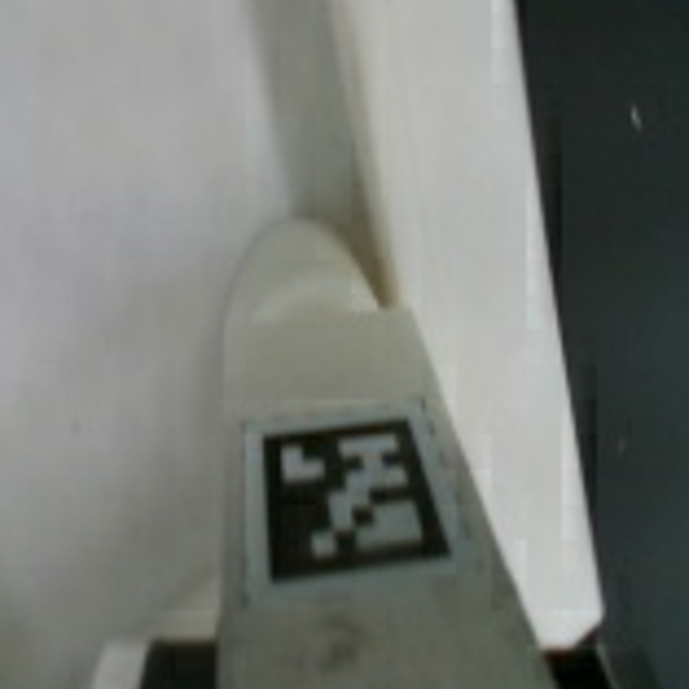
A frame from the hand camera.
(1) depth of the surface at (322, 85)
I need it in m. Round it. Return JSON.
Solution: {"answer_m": 0.14}
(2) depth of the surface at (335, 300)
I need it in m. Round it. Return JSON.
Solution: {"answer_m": 0.12}
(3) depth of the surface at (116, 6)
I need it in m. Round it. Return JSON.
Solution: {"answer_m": 0.13}
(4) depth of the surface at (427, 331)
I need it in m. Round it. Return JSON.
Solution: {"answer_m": 0.12}
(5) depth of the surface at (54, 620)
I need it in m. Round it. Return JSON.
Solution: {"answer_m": 0.15}
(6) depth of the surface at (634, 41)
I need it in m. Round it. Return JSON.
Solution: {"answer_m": 0.15}
